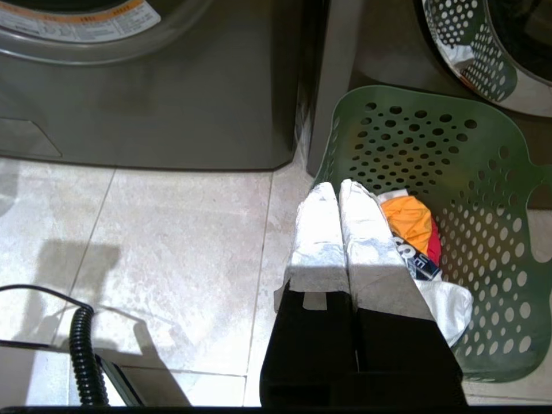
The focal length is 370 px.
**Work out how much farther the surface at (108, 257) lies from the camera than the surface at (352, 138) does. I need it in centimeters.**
Approximately 11.7 cm

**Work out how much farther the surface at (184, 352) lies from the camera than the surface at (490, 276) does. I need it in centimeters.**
Approximately 14.6 cm

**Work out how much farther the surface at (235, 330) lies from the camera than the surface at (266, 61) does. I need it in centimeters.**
Approximately 11.0 cm

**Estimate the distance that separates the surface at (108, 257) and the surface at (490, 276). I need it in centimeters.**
Approximately 66.5 cm

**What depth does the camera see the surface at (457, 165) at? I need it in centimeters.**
Approximately 61.6 cm

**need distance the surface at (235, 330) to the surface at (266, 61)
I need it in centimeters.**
Approximately 45.6 cm

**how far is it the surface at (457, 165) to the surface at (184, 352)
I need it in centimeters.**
Approximately 57.2 cm

